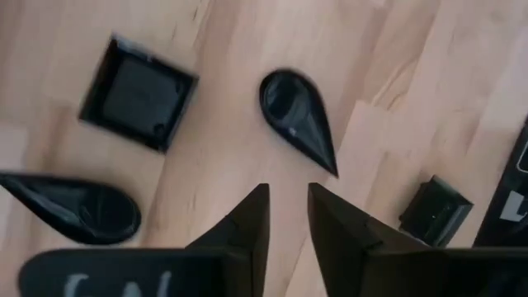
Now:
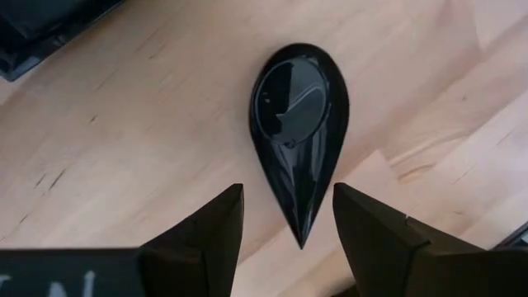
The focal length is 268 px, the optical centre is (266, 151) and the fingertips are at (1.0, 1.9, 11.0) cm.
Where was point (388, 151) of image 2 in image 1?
[367, 96]
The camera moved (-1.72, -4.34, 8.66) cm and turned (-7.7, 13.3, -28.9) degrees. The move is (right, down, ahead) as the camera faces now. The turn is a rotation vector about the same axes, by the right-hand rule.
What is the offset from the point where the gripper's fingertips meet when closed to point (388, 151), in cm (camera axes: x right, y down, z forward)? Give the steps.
Same point in image 1: (367, 96)
Lens distortion: small
Without the rotation = (367, 96) rotated by (7.7, -13.3, 28.9) degrees = (326, 103)
Parallax in x = 326 - 388 = -62 px
Pixels from centre = 326 - 266 = 60 px
Depth = (focal length * move right - pixels from centre * move ahead) / parallax = (268 * (-1.72) - 60 * 8.66) / (-62) = (-460.96 - 519.6) / (-62) = -980.56 / (-62) = 15.8 cm
Right of the camera = (x - centre x) * depth / focal length = (388 - 266) * 15.8 / 268 = 7.2 cm
Down from the camera = (y - centre y) * depth / focal length = (151 - 151) * 15.8 / 268 = 0.0 cm
Offset = (right, down, depth) - fingertips = (7.2, 0.0, 15.8) - (1.0, 1.9, 11.0) = (6.2, -1.9, 4.8) cm
Would closing now pinch that exact spot? no
